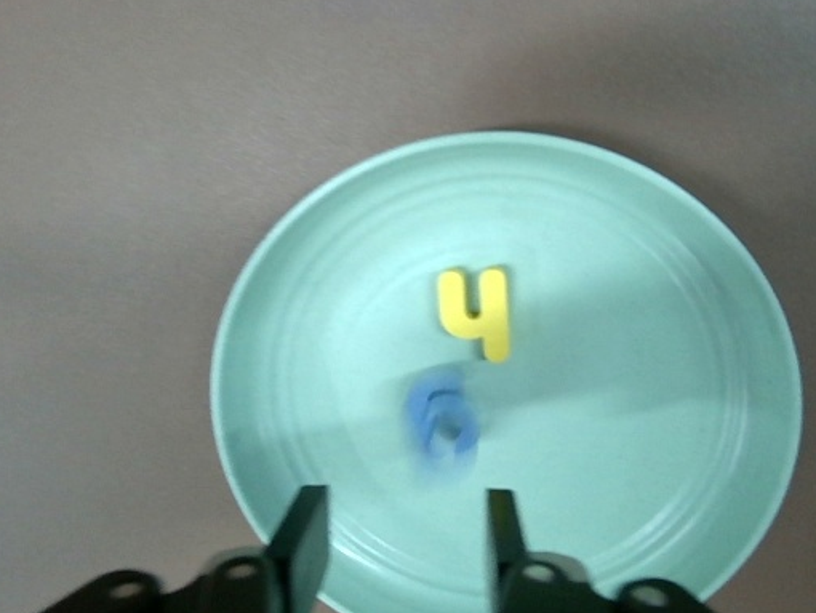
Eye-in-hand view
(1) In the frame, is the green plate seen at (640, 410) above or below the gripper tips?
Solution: above
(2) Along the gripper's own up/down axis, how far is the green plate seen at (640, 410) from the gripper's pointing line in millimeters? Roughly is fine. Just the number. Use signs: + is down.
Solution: -18
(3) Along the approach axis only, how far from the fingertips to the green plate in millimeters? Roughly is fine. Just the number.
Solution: 65
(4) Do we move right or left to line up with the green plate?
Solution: right
